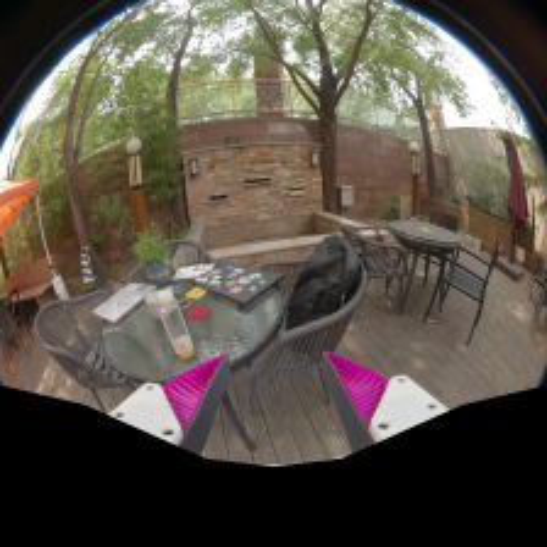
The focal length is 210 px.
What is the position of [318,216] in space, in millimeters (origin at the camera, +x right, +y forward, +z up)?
(803, 3771, 1031)

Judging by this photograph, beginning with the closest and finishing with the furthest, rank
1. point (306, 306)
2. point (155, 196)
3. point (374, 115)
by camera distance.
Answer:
point (306, 306), point (155, 196), point (374, 115)

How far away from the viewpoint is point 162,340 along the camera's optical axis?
579 millimetres

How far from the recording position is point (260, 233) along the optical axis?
3824 mm

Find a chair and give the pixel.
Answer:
(313,338)

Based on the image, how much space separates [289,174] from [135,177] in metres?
2.596

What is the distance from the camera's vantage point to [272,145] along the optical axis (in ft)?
10.843

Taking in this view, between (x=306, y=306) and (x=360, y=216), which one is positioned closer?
(x=306, y=306)

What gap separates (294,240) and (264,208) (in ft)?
4.975

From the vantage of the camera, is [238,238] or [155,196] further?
[238,238]

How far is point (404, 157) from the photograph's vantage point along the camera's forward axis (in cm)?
415.9

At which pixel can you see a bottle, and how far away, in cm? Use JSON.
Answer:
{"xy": [172, 323], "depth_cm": 48.7}

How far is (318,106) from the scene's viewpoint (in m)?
3.024

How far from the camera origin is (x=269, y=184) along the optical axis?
3.568 metres

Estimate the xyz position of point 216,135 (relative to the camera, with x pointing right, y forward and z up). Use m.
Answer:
(-1.030, 3.076, 2.399)

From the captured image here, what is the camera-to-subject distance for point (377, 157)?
13.167 ft

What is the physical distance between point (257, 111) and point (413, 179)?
3.337 metres

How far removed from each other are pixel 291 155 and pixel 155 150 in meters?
2.358

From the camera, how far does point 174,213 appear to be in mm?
3114
